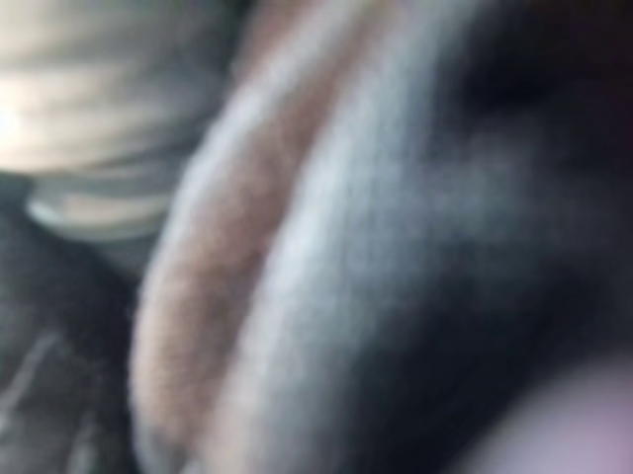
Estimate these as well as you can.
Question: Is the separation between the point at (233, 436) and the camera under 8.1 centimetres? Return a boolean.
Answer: true

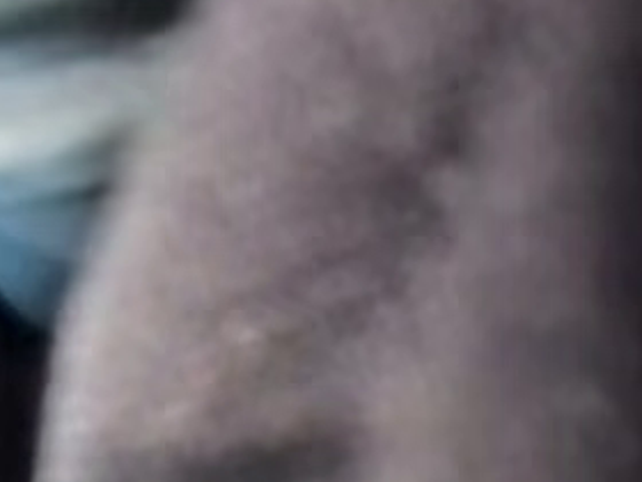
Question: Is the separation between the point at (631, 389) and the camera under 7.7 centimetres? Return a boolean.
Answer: true

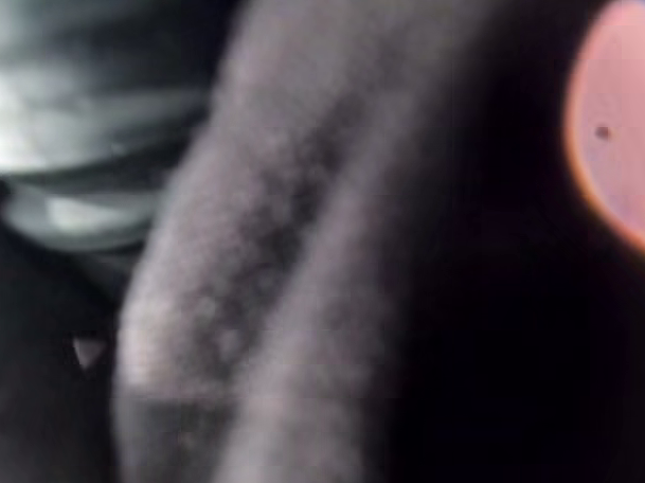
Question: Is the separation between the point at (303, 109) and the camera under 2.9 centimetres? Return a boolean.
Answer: false

